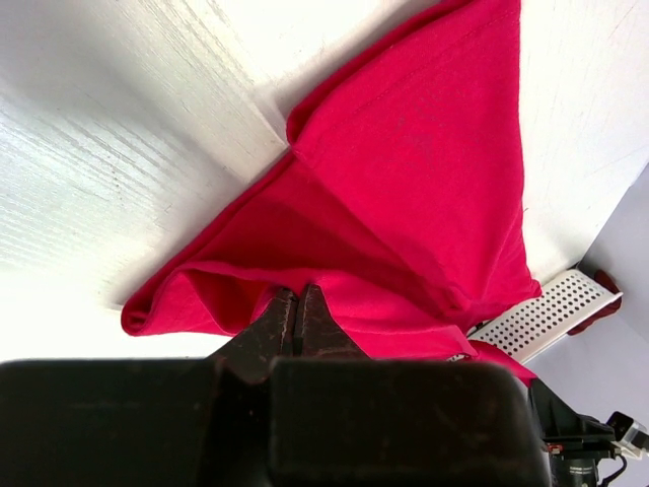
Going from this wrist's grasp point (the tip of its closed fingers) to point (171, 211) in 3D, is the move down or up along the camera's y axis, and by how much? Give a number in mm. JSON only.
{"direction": "up", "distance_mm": 31}

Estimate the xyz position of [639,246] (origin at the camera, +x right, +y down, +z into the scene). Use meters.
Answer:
(0.509, -0.002, 0.621)

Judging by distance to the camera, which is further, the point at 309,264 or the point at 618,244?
the point at 618,244

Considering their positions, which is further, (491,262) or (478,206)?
(491,262)

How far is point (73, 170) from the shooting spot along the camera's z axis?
122mm

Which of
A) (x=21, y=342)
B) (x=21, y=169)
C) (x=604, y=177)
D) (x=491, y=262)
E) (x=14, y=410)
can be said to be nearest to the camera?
(x=14, y=410)

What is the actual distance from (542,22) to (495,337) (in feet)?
2.086

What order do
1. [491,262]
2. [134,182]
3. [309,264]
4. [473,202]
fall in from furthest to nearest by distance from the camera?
[491,262]
[473,202]
[309,264]
[134,182]

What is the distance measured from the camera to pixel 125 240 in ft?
0.505

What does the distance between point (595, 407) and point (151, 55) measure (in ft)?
3.343

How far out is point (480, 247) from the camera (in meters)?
0.348

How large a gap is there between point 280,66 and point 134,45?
0.045 m

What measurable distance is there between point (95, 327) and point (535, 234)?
44.0 centimetres

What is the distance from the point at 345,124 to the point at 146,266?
102 millimetres

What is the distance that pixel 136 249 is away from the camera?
16.0 centimetres

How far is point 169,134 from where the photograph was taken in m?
0.129

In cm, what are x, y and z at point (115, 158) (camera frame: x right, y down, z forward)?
(-6.4, -2.8, 12.6)

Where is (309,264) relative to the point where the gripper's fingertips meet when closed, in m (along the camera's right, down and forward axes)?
(0.001, -0.007, 0.077)

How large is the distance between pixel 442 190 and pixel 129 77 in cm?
18.1

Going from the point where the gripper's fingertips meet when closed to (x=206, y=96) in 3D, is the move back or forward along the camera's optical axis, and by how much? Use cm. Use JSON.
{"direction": "back", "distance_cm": 2.4}

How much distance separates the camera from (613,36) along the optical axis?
215 mm

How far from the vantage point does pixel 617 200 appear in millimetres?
516

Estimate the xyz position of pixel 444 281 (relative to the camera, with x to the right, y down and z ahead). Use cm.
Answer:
(12.0, 3.2, 37.3)

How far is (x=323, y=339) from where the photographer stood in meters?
0.091

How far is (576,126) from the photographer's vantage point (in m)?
0.279

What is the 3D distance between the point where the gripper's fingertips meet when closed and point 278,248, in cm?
5.4

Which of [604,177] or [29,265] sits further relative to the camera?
[604,177]
